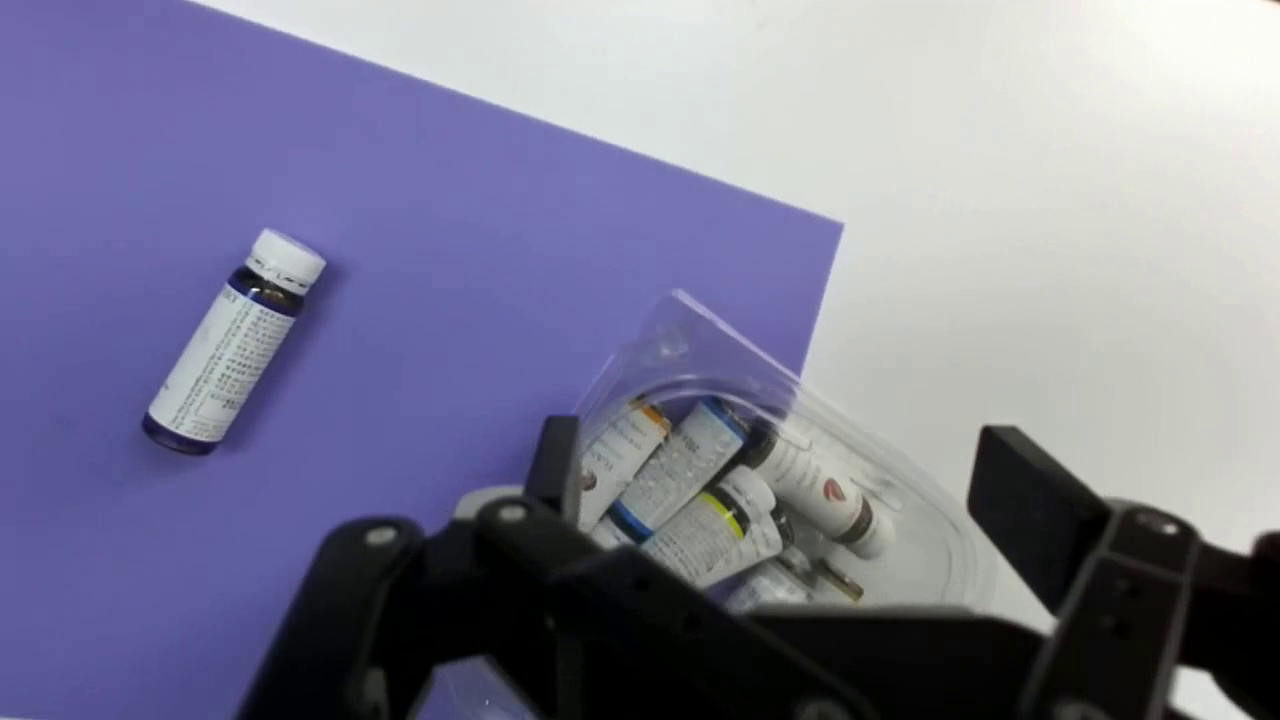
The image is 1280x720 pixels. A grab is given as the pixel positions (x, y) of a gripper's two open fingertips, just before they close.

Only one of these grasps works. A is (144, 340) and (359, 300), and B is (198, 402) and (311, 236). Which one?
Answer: A

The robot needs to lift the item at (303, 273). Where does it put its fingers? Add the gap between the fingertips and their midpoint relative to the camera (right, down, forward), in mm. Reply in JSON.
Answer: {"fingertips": [[176, 305], [306, 372]], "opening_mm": 46, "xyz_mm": [-140, -8, 255]}

